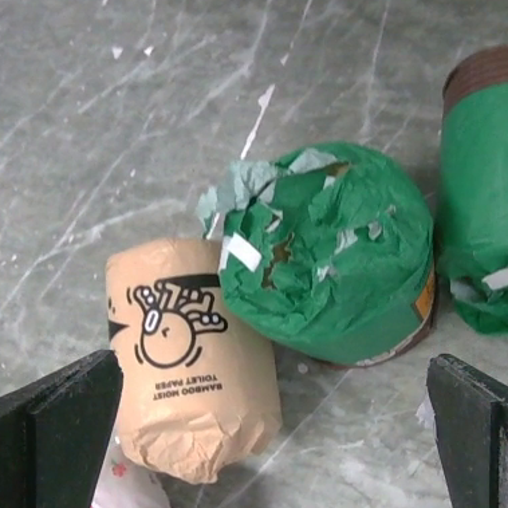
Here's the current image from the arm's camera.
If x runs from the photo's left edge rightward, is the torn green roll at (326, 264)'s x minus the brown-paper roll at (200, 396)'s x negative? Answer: No.
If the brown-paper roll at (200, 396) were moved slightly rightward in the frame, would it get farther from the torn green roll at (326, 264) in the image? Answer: No.
